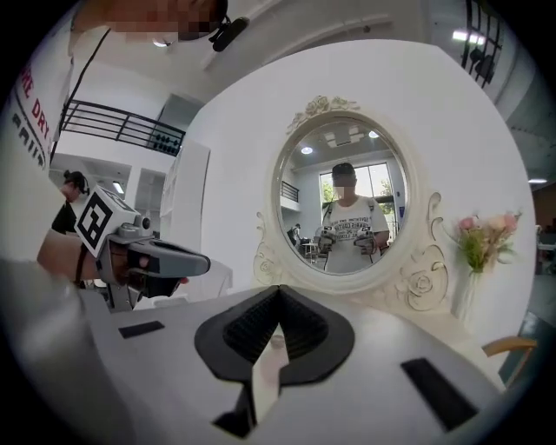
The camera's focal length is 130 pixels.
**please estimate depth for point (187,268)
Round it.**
The camera is 13 cm from point (187,268).

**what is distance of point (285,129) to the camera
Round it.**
Around 50 cm.

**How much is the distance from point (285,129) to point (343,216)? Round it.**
Around 44 cm.

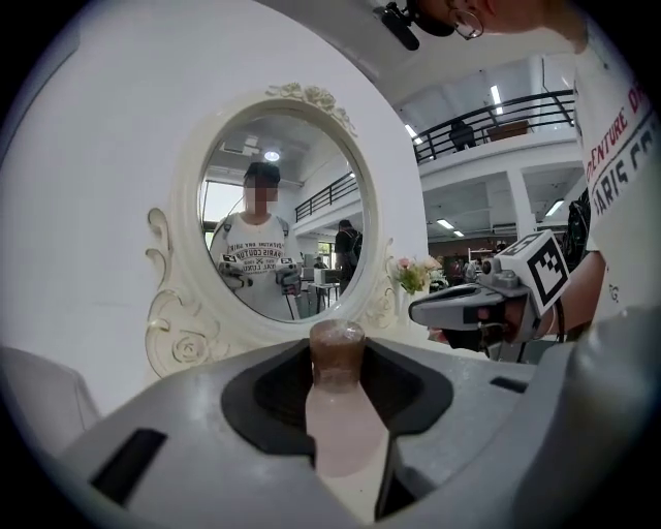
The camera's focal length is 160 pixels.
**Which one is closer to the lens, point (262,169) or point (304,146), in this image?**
Point (262,169), by the look of it.

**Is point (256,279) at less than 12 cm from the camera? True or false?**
False

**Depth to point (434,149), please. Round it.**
Roughly 241 cm from the viewpoint.

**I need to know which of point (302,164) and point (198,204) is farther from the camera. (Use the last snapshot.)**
Point (302,164).

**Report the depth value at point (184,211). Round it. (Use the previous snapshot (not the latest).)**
Roughly 96 cm.

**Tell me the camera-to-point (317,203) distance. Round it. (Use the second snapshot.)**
Somewhere near 40 cm.

